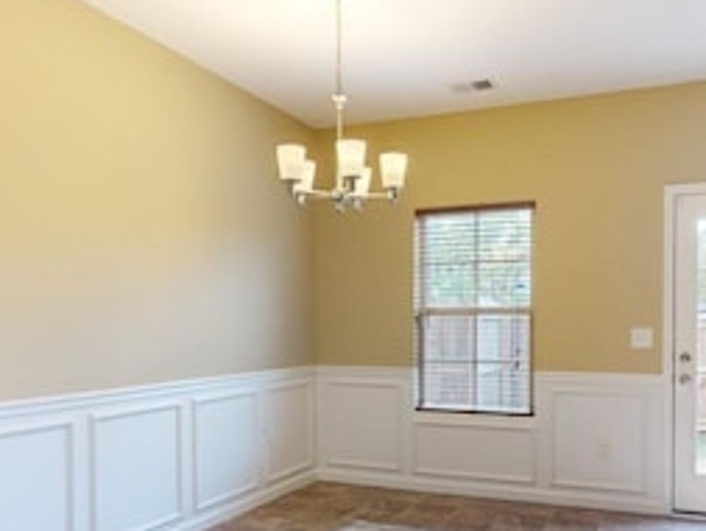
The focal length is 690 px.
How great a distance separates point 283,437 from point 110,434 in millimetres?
1655

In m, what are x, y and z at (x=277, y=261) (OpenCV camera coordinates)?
(-0.53, 0.00, 5.06)

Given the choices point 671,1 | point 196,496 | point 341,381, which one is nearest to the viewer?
point 671,1

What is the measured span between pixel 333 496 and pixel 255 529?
88 centimetres

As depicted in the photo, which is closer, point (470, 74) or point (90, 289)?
point (90, 289)

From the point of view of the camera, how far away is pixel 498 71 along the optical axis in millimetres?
4332

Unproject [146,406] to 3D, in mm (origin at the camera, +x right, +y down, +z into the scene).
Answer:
(-1124, 794, 3798)

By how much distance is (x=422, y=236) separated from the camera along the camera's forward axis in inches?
205

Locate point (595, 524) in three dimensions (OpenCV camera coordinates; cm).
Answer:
(153, 163, 407)

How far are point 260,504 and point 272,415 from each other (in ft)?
2.05

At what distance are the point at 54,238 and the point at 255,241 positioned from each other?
164 centimetres

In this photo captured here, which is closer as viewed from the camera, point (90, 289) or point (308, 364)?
point (90, 289)

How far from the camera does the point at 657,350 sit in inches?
172

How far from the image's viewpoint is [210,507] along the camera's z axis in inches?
165

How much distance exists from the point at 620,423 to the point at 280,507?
2.38 meters

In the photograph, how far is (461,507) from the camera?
14.8ft

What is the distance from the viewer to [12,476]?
3057mm

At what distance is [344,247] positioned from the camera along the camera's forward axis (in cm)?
544

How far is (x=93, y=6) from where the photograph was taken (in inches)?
143

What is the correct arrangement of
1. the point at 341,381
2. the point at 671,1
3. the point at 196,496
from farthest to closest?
1. the point at 341,381
2. the point at 196,496
3. the point at 671,1

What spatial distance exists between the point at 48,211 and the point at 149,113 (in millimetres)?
902

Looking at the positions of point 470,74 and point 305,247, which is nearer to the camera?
point 470,74

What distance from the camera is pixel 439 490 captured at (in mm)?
4921
